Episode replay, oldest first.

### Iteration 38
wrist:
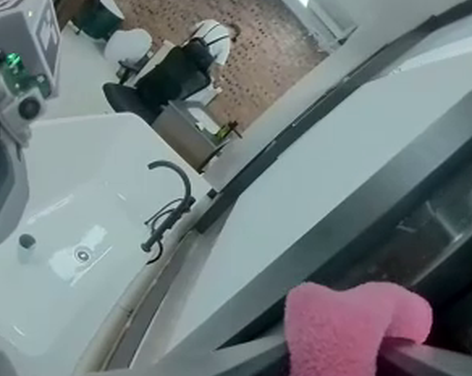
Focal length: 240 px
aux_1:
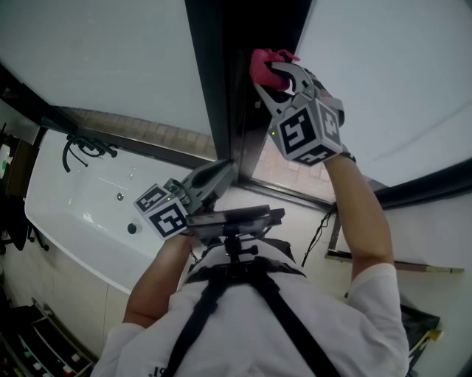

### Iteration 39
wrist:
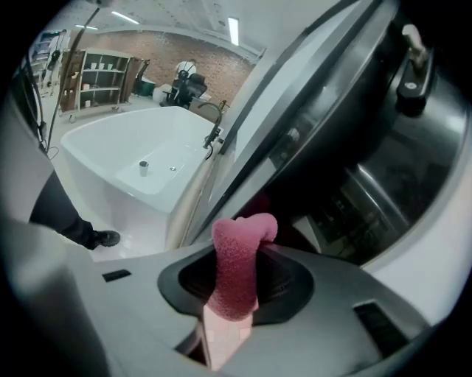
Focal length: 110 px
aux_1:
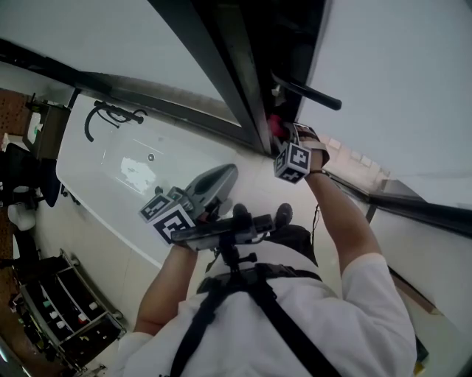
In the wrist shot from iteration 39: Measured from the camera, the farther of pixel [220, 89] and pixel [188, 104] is pixel [220, 89].
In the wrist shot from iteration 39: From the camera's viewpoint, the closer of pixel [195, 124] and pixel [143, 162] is pixel [143, 162].
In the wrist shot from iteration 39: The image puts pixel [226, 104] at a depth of 1.66m.
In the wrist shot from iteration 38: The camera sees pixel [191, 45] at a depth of 2.26m.
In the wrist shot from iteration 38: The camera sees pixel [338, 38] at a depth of 3.00m.
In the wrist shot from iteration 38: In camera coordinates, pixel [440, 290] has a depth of 0.09m.
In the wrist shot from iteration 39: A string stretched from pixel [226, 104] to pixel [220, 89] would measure 1.92m.
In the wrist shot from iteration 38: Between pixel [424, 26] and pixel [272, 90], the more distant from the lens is pixel [272, 90].
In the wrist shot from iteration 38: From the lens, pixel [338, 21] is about 2.88m away.
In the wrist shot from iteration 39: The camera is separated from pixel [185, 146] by 1.42m.
